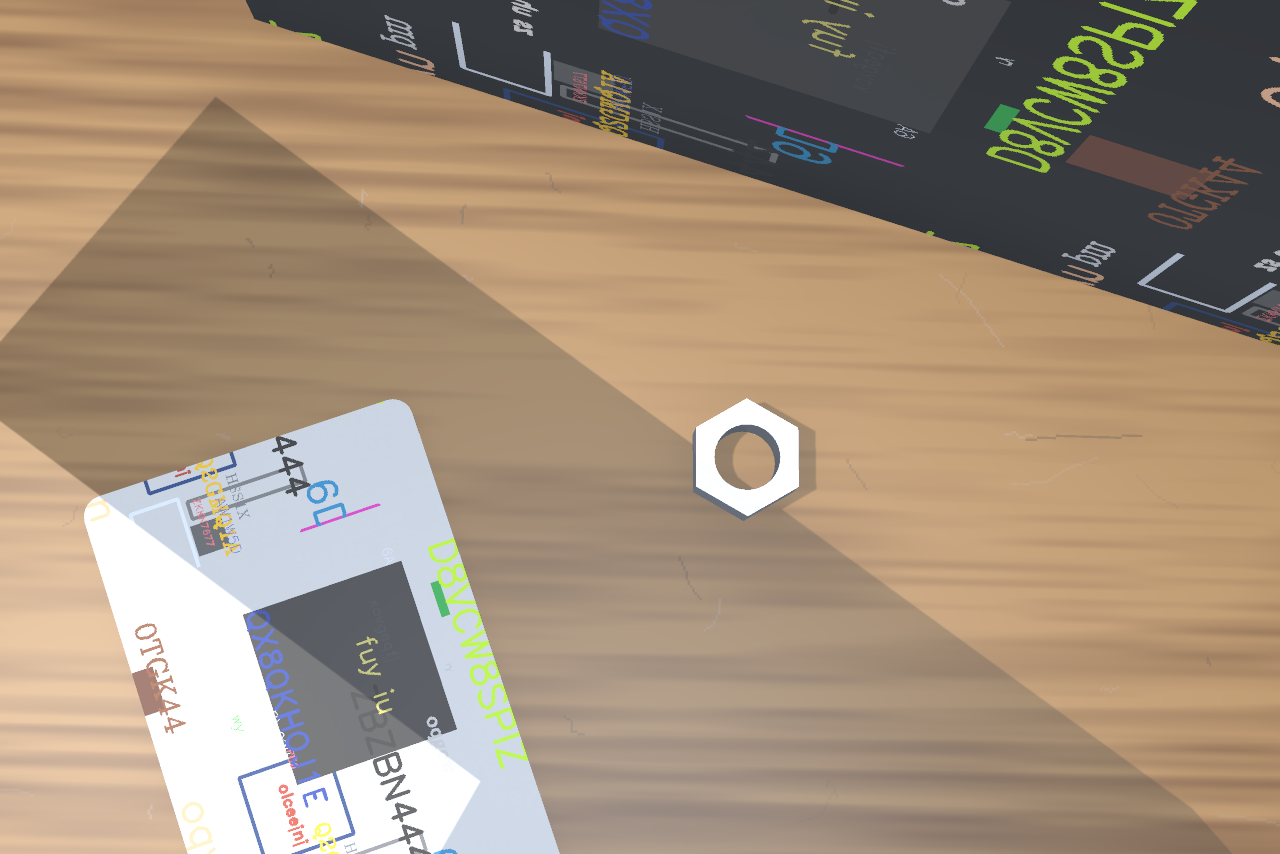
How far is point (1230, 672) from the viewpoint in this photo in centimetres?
31.2

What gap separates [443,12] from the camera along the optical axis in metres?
0.287

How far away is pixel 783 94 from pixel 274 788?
0.131 m

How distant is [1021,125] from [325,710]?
0.138 meters

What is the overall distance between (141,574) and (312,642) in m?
0.029

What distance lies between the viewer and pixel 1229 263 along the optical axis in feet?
0.938

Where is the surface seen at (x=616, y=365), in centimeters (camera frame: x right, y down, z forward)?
(-0.4, -1.0, 31.5)

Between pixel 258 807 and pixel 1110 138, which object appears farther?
pixel 258 807

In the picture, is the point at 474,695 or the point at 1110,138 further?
the point at 474,695

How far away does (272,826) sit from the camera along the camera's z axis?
30.3 centimetres

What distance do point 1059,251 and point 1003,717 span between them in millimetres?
74

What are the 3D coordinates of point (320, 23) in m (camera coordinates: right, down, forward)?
(-0.051, -0.064, 0.312)

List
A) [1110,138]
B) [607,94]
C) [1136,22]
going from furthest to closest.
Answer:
[607,94]
[1110,138]
[1136,22]

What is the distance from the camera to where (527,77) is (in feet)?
1.000

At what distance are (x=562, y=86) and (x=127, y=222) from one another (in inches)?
2.93

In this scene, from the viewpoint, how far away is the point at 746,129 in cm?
29.6

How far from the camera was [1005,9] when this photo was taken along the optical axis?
0.223 m

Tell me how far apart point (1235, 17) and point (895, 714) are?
0.450 feet

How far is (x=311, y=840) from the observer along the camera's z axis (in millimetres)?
303

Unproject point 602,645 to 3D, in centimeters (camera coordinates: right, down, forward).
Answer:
(-0.6, 3.4, 30.9)

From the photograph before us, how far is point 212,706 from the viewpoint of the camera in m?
0.305

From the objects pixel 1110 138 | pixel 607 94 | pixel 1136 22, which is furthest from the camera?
pixel 607 94
